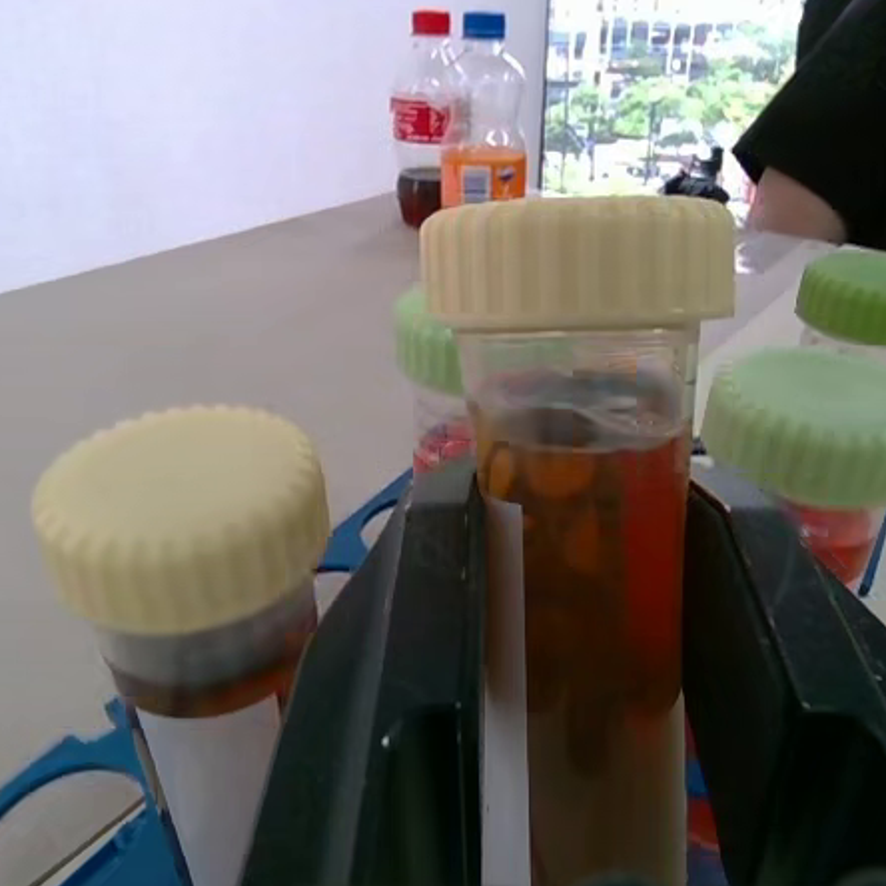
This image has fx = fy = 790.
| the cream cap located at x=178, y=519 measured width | 33 mm |
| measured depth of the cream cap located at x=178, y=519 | 89 mm |
